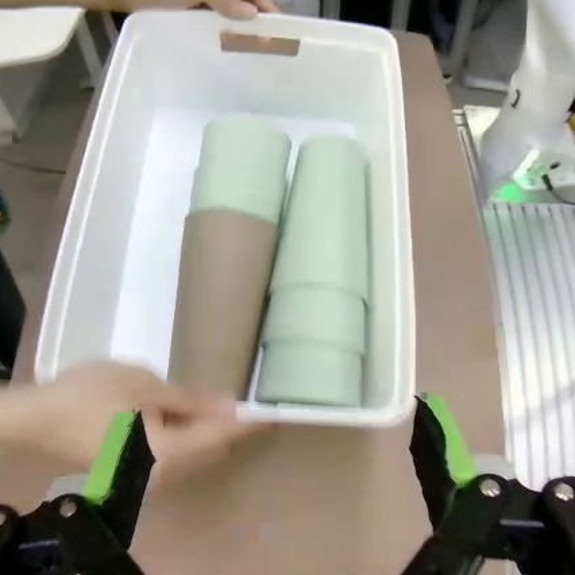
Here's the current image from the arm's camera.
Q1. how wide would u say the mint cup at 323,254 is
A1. Width-wise, the mint cup at 323,254 comes in at 7.0 centimetres.

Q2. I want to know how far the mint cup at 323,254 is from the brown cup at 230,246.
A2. The real-world distance between the mint cup at 323,254 and the brown cup at 230,246 is approximately 7.5 centimetres.

